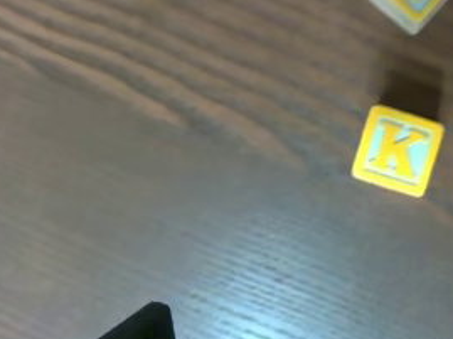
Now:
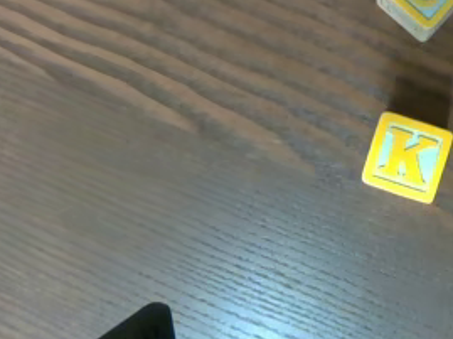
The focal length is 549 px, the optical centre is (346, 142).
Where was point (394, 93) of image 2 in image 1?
[385, 86]
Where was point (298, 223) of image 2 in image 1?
[289, 218]
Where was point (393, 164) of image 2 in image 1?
[383, 157]
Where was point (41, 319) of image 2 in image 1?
[31, 316]
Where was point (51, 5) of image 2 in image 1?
[37, 0]
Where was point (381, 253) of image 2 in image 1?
[372, 247]
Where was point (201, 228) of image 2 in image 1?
[191, 223]
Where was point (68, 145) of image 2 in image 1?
[56, 141]
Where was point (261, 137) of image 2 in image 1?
[252, 131]
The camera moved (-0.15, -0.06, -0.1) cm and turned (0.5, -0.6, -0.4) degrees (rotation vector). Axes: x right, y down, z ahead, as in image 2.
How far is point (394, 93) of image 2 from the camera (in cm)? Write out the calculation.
Same point in image 1: (385, 86)
Lens distortion: small
Corrected for the turn = (385, 86) rotated by (-0.5, 0.6, 0.4) degrees = (391, 91)
Shift in x = 391 - 394 = -3 px, too small to triangulate
Depth by eye ≈ 24.9 cm
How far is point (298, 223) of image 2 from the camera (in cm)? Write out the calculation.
Same point in image 1: (289, 218)
Lens distortion: small
Corrected for the turn = (289, 218) rotated by (-0.5, 0.6, 0.4) degrees = (294, 222)
Shift in x = 294 - 298 = -4 px, too small to triangulate
Depth by eye ≈ 25.2 cm
